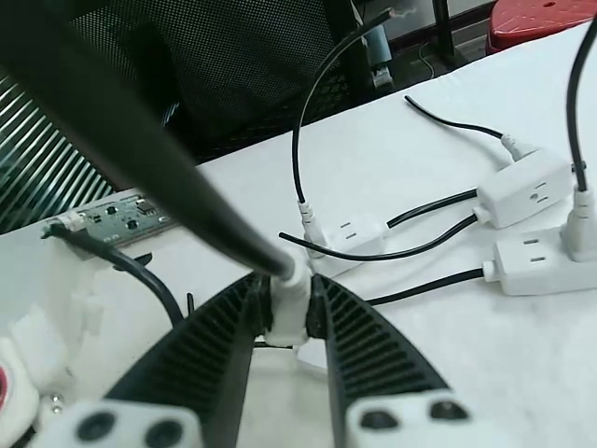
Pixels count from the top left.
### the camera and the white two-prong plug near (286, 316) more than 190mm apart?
No

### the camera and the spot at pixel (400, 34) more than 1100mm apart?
Yes

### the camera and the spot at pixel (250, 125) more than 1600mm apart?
No

